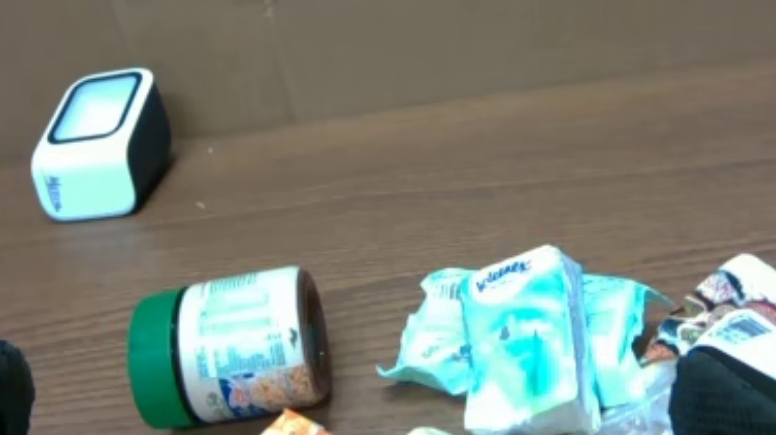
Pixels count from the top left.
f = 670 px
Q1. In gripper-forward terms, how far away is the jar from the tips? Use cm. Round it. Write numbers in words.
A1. Sixteen centimetres

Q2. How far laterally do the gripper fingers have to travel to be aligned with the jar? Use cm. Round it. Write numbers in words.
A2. Six centimetres left

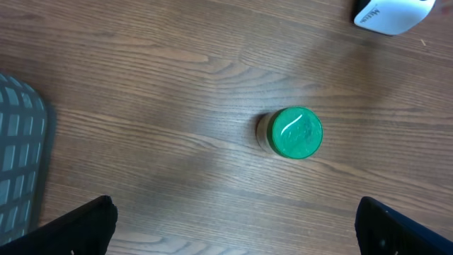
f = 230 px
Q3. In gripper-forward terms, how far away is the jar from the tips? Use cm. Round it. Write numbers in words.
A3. Eighteen centimetres

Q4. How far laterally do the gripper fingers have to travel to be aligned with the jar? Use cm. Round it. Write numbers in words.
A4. Eight centimetres right

